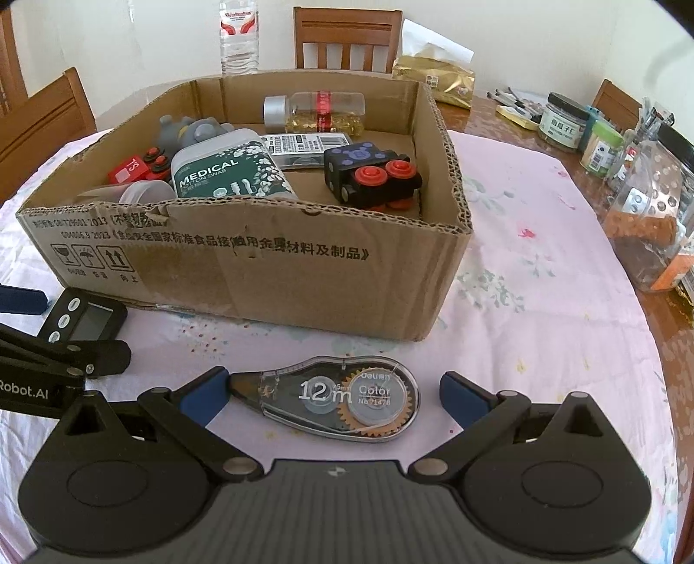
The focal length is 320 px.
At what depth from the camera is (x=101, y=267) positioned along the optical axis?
143mm

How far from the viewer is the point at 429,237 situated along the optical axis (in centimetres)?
10.4

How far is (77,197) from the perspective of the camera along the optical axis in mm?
156

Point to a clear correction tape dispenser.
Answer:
[338, 397]

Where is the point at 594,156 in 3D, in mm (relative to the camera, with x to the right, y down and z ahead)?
(354, -196, 306)

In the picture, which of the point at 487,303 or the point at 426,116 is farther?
the point at 426,116

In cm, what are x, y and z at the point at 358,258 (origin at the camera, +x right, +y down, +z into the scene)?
(0.8, -1.4, 11.5)

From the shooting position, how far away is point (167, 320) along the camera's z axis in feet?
0.545

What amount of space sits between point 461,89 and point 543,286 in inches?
14.23

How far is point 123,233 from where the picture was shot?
0.393ft

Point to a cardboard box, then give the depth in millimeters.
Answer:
[243,256], 123 millimeters

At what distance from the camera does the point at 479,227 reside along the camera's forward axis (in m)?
0.221

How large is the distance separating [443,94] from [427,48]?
7.9 centimetres

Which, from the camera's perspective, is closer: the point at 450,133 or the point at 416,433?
the point at 416,433

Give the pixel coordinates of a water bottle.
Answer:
(238, 39)

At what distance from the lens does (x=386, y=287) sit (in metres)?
0.125

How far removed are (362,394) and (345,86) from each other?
0.918ft

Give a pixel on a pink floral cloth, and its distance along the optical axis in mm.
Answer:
(541, 303), 179 mm

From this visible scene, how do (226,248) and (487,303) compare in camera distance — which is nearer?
(226,248)

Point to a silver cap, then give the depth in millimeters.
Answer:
(275, 113), 246 millimeters

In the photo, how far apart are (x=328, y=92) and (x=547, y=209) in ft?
0.750

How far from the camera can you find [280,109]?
9.63 inches
